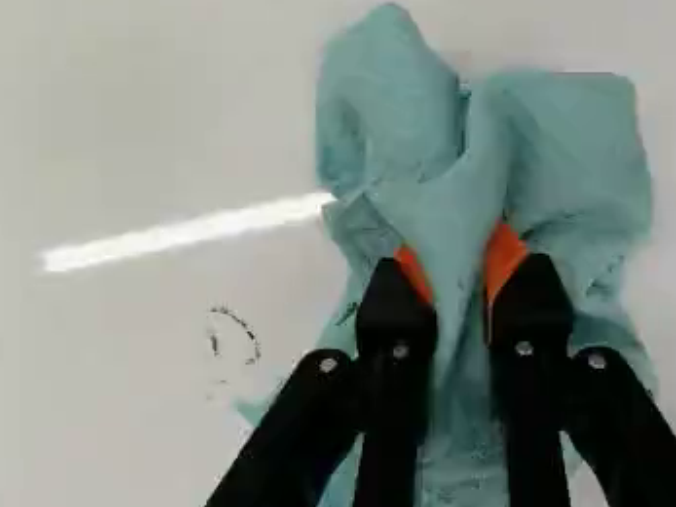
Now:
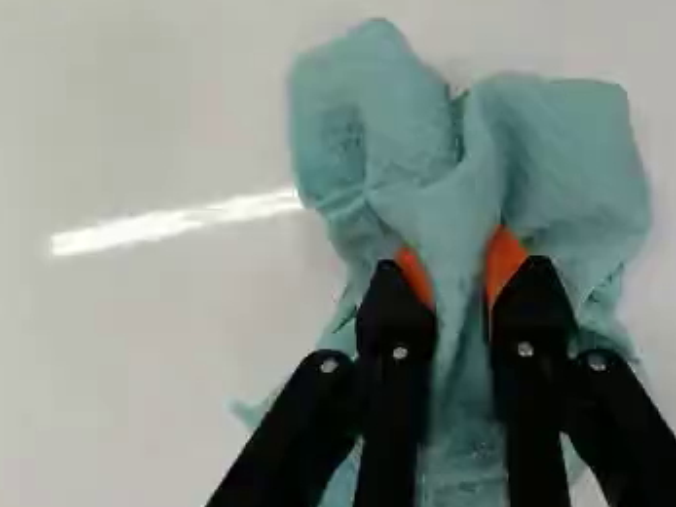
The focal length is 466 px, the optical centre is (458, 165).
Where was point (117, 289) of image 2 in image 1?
[72, 362]
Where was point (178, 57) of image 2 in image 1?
[133, 117]
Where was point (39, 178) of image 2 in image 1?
out of view
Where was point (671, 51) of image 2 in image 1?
[638, 102]
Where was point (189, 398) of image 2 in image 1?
[146, 476]
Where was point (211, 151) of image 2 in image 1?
[167, 215]
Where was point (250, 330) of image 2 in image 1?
[207, 404]
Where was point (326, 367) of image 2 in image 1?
on the gripper
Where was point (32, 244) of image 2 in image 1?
out of view
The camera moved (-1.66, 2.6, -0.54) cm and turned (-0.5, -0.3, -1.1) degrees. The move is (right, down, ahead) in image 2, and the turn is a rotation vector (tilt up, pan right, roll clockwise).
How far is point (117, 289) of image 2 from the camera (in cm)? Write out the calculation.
In image 1: (72, 362)
Lens distortion: small
With the camera's turn undone = (72, 362) rotated by (0.5, 0.3, 1.1) degrees = (74, 349)
Shift in y = 349 − 289 = 60 px
Pixels from centre = 349 − 165 = 184 px
Depth = (focal length × move down − pixels from centre × move ahead) / shift = (466 × 2.6 − 184 × (-0.54)) / 60 = (1211.6 − (-99.36)) / 60 = 1310.96 / 60 = 21.8 cm
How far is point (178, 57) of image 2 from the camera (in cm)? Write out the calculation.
In image 1: (133, 117)
Lens distortion: small
With the camera's turn undone = (133, 117) rotated by (0.5, 0.3, 1.1) degrees = (137, 107)
Shift in y = 107 − 57 = 50 px
Pixels from centre = 107 − 165 = -58 px
Depth = (focal length × move down − pixels from centre × move ahead) / shift = (466 × 2.6 − (-58) × (-0.54)) / 50 = (1211.6 − 31.32) / 50 = 1180.28 / 50 = 23.6 cm
